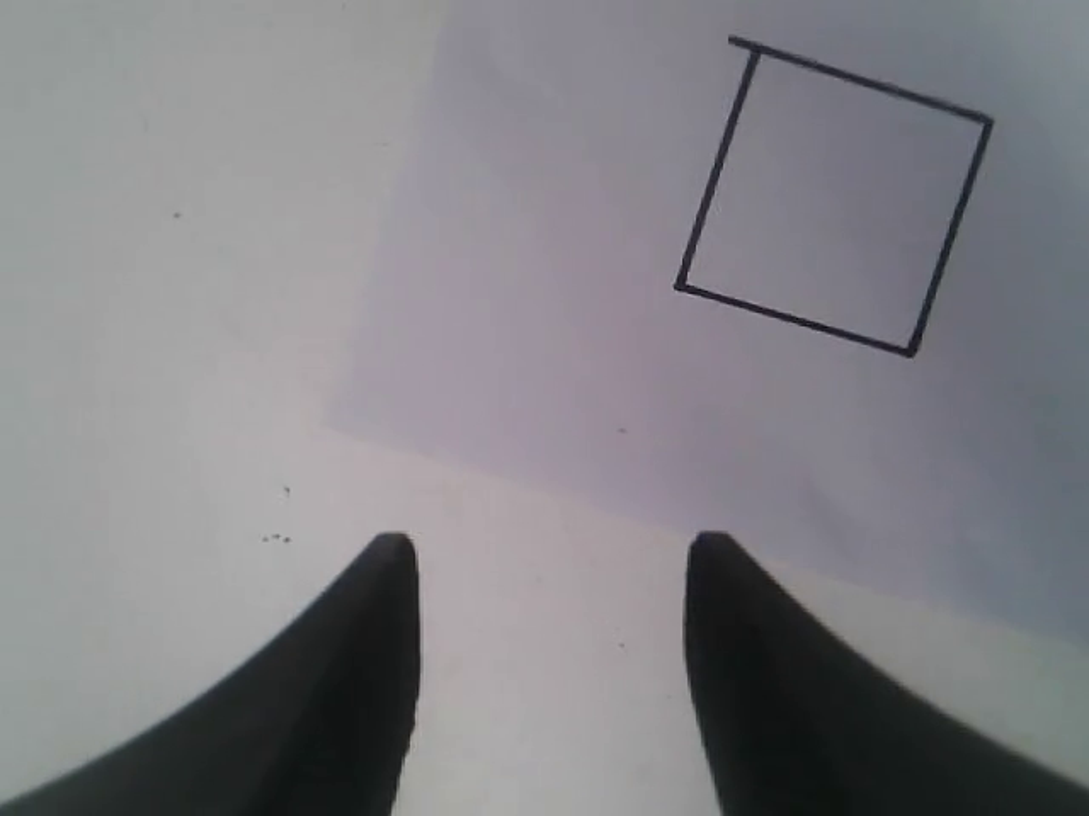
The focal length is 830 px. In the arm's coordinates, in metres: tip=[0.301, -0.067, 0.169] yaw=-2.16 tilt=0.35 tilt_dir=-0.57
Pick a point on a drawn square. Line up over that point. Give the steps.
Drawn square: at (834, 194)
Spot straight below the gripper: (549, 462)
Error right in the image ≈ 0.093 m
Error up in the image ≈ 0.088 m
Image right, in the arm's axes = (cos(yaw), sin(yaw)) = (cos(-2.16), sin(-2.16)) = (-0.556, -0.831)
Image up, in the arm's axes = (-sin(yaw), cos(yaw)) = (0.831, -0.556)
Move = error right · image right + error up · image up = 0.093 · (-0.556, -0.831) + 0.088 · (0.831, -0.556) = (0.021, -0.126) m
New position = tip + move = (0.301, -0.067) + (0.021, -0.126) = (0.322, -0.193) m
Length of the move = √(0.021² + (-0.126)²) = 0.128 m
Lined up before the move (within 0.02 m)? 0.128 ≥ 0.02, so no
